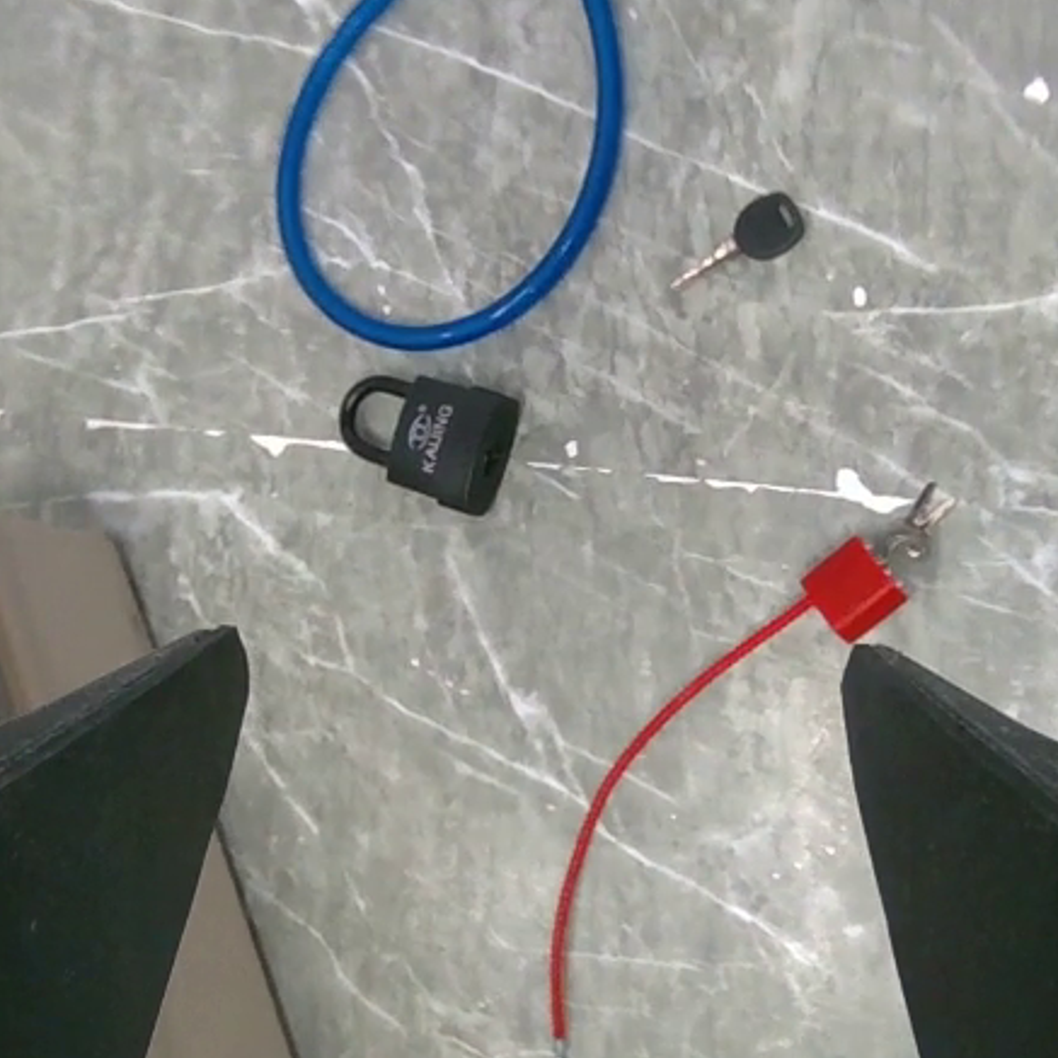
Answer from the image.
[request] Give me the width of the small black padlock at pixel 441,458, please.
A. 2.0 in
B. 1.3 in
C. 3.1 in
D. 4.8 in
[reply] A. 2.0 in
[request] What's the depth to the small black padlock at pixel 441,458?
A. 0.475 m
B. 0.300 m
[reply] A. 0.475 m
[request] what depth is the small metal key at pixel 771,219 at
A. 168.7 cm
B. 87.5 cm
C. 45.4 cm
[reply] C. 45.4 cm
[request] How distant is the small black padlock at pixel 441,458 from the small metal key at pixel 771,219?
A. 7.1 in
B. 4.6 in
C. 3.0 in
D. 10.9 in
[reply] A. 7.1 in
